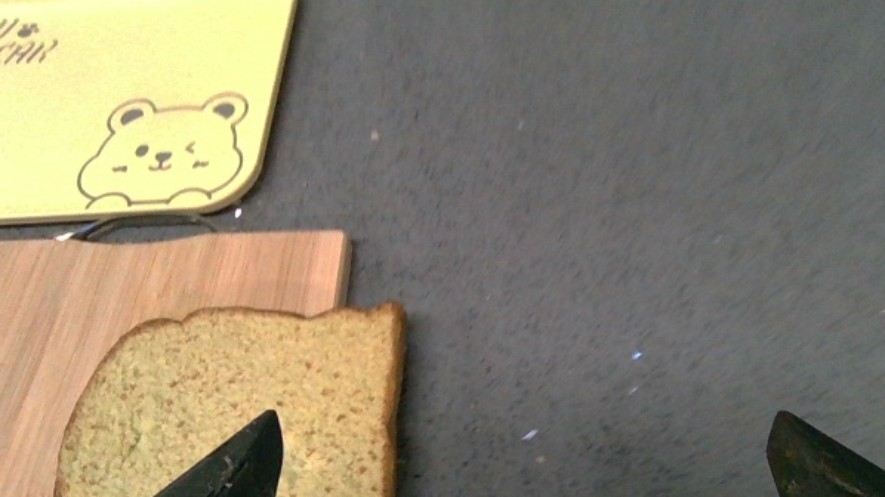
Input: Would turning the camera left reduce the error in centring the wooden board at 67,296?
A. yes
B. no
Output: A
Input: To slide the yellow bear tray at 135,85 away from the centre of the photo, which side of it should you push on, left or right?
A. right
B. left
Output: A
